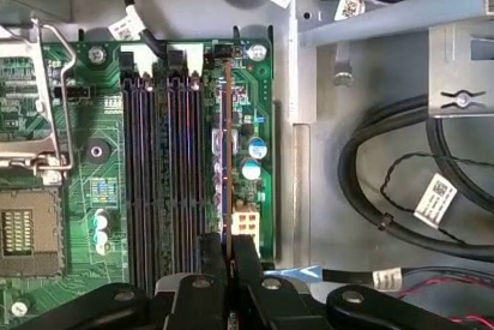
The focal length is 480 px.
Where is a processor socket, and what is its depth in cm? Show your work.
Location: (7, 229)
Opposite edges: (17, 190), (18, 275)
Size in pixels = √((18 - 17)² + (275 - 190)²) = 85 px
True size ≈ 4.0 cm
Distance = focal length · true size / size in pixels = 480 · 4.0 / 85 = 22.6 cm
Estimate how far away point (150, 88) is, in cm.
20.9
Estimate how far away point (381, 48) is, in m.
0.231
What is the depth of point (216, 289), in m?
0.117
